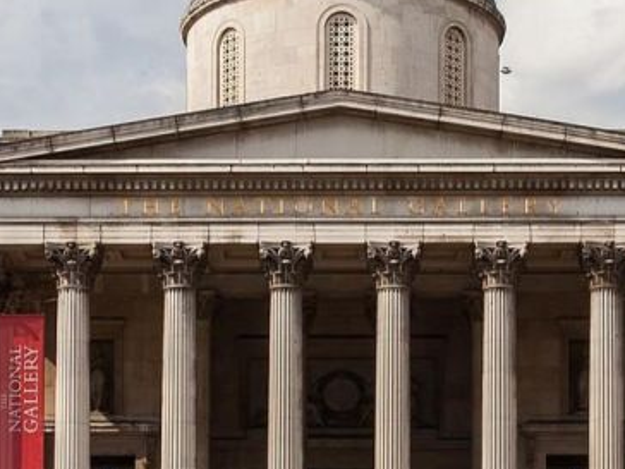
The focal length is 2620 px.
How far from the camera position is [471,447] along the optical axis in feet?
182

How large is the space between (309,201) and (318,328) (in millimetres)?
6514

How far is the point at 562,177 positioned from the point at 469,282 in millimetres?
4723

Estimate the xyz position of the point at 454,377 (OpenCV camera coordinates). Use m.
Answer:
(3.04, 3.06, 56.22)

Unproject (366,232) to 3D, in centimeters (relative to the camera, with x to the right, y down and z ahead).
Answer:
(104, -3, 5035)

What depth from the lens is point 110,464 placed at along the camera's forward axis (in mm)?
55615

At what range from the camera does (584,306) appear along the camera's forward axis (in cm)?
5542

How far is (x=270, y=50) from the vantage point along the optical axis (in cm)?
5723

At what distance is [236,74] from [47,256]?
8.76 meters

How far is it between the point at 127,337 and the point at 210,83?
6.33m

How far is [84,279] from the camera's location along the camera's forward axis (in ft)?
166

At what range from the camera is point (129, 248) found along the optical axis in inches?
2003

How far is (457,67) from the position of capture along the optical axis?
57817 mm

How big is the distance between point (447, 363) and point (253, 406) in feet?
14.0

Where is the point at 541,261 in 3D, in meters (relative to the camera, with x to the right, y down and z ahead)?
(4.61, 0.55, 52.65)

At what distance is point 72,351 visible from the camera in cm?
5042

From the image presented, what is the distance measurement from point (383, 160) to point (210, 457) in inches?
352

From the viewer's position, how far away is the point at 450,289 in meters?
55.0
